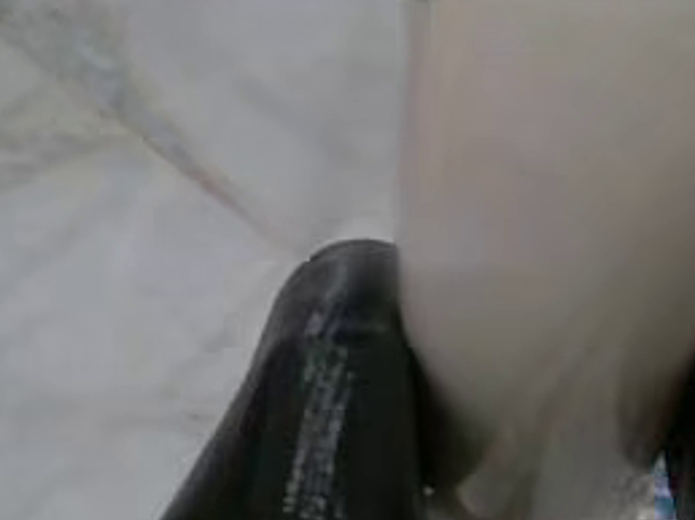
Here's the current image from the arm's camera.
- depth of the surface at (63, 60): 114cm
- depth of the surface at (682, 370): 7cm
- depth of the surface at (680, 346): 7cm
